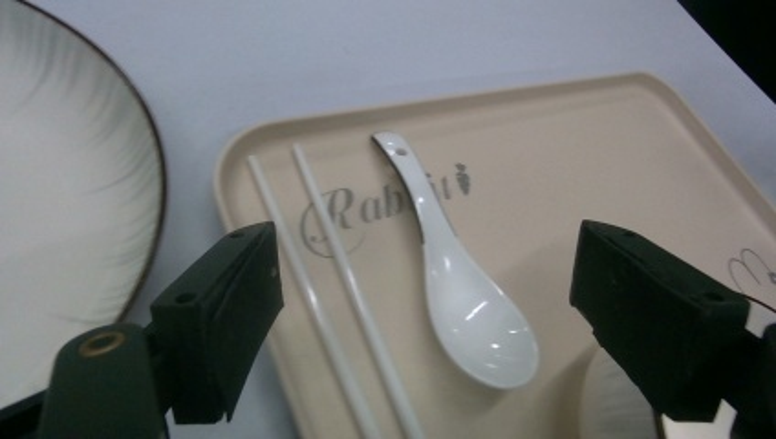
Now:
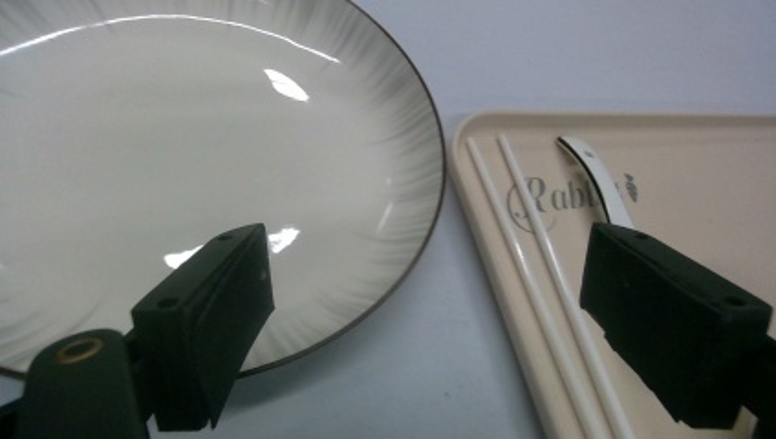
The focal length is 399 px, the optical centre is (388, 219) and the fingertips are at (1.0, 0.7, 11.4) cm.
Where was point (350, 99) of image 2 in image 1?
[69, 135]
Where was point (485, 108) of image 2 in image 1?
[271, 118]
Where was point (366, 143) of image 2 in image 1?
[92, 189]
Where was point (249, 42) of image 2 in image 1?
out of view
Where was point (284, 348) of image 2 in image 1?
out of view
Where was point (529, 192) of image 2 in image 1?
[328, 209]
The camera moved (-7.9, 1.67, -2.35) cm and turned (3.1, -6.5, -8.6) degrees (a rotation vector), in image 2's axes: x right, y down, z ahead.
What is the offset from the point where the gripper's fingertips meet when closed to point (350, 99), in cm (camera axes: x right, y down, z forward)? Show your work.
Same point in image 1: (69, 135)
Lens distortion: small
Corrected for the turn = (69, 135) rotated by (-3.1, 6.5, 8.6) degrees = (153, 123)
Parallax in x = 153 - 350 = -197 px
Pixels from centre = 153 - 388 = -235 px
Depth = (focal length × move right - pixels from centre × move ahead) / parallax = (399 × (-7.9) - (-235) × (-2.35)) / (-197) = (-3152.1 - 552.25) / (-197) = -3704.35 / (-197) = 18.8 cm
Right of the camera = (x - centre x) × depth / focal length = (350 - 388) × 18.8 / 399 = -1.8 cm
Down from the camera = (y - centre y) × depth / focal length = (99 - 219) × 18.8 / 399 = -5.7 cm
Offset = (right, down, depth) - fingertips = (-1.8, -5.7, 18.8) - (1.0, 0.7, 11.4) = (-2.8, -6.4, 7.4) cm
Would closing now pinch that exact spot? no
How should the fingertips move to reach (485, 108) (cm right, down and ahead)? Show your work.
Same point in image 1: (271, 118)
Lens distortion: small
Corrected for the turn = (271, 118) rotated by (-3.1, 6.5, 8.6) degrees = (334, 130)
Parallax in x = 334 - 485 = -151 px
Pixels from centre = 334 - 388 = -54 px
Depth = (focal length × move right - pixels from centre × move ahead) / parallax = (399 × (-7.9) - (-54) × (-2.35)) / (-151) = (-3152.1 - 126.9) / (-151) = -3279 / (-151) = 21.7 cm
Right of the camera = (x - centre x) × depth / focal length = (485 - 388) × 21.7 / 399 = 5.3 cm
Down from the camera = (y - centre y) × depth / focal length = (108 - 219) × 21.7 / 399 = -6.0 cm
Offset = (right, down, depth) - fingertips = (5.3, -6.0, 21.7) - (1.0, 0.7, 11.4) = (4.3, -6.7, 10.3) cm
Would closing now pinch that exact spot? no
